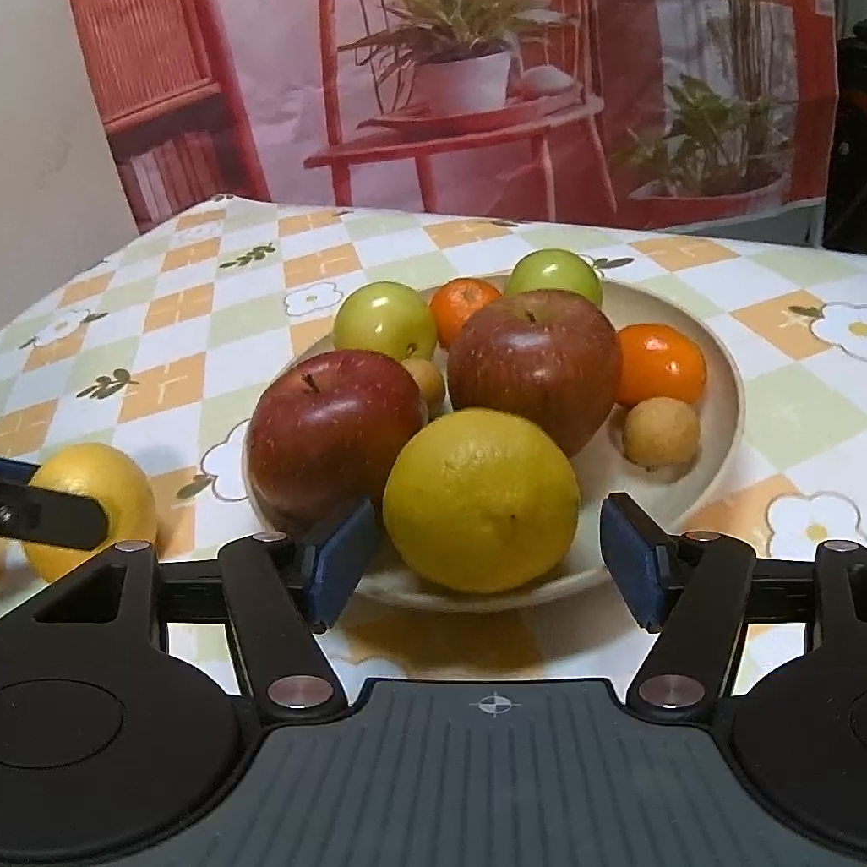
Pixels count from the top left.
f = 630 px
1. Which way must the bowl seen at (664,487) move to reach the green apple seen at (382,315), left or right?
left
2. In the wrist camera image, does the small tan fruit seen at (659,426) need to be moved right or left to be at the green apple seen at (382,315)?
left
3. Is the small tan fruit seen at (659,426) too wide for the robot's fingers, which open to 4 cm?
nope
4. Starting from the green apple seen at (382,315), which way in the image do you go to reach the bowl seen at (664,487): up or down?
down
